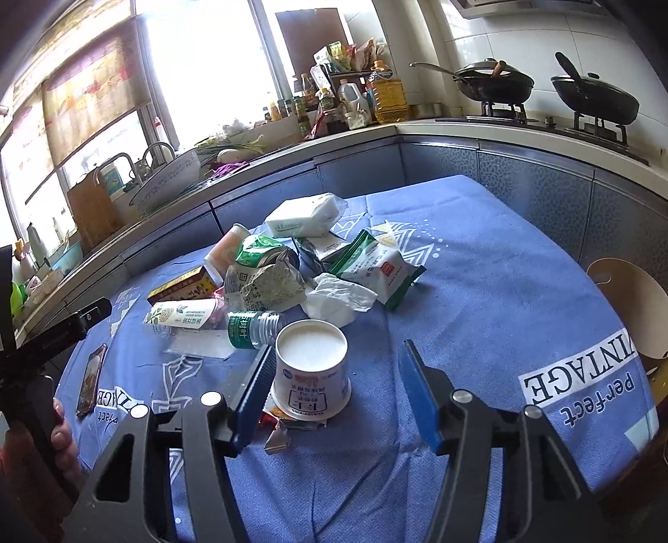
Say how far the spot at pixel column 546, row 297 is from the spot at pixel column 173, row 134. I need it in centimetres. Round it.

159cm

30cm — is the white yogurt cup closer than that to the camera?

Yes

